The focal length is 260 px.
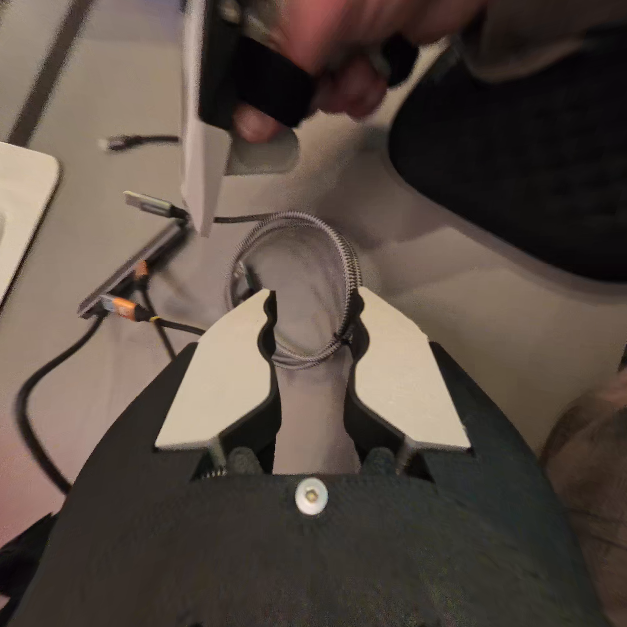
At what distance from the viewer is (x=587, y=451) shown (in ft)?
0.360

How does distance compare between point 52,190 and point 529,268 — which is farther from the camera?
point 52,190

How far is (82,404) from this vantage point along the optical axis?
9.09 inches

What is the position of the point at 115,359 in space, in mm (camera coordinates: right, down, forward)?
(-172, 40, 229)

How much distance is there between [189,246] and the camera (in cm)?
22.7

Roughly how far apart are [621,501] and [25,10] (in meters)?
0.740

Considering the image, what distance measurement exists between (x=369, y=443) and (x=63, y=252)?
0.347 m

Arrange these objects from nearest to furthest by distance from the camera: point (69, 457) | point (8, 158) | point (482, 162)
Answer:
point (482, 162)
point (69, 457)
point (8, 158)

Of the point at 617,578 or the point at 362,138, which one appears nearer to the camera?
the point at 617,578

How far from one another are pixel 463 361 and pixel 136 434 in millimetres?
166

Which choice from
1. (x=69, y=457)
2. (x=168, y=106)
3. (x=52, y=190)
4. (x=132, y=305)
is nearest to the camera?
(x=132, y=305)

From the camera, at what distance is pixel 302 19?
105mm

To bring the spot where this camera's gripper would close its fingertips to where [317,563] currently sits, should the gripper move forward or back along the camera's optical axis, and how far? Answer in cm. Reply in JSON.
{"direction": "back", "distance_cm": 10.1}

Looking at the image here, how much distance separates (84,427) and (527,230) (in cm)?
35.8

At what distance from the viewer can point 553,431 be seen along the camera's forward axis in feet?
0.472

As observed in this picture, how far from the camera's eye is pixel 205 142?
0.391 feet

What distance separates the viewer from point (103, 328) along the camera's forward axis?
0.782ft

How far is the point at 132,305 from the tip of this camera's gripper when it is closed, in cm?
14.0

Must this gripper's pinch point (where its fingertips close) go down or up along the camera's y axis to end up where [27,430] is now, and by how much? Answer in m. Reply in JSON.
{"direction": "down", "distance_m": 0.067}

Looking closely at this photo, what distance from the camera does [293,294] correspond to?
196mm

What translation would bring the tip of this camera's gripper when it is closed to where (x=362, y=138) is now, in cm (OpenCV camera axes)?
(3.7, -12.2, 5.7)

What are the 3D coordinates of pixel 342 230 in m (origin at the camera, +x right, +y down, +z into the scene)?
(0.021, -0.061, 0.193)

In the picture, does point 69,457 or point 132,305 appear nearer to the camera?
point 132,305

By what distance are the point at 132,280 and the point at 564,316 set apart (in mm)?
314

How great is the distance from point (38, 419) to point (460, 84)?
427 millimetres

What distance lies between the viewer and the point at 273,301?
120mm

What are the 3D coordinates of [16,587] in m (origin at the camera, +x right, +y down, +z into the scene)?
(-0.135, 0.124, 0.119)
